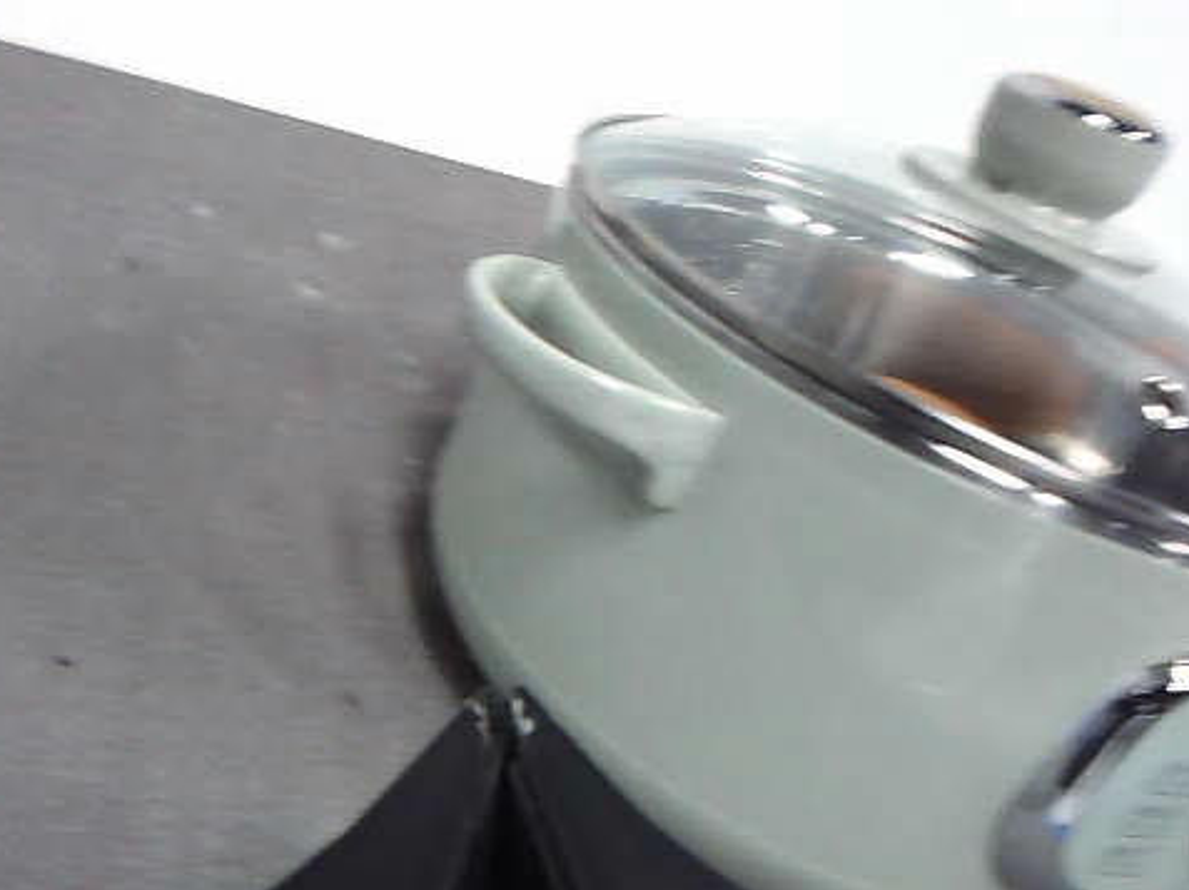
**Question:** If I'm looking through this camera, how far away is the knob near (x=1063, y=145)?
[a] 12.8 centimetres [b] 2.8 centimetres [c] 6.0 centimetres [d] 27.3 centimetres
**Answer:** [d]

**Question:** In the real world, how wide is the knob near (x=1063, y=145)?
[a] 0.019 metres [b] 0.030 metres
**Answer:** [b]

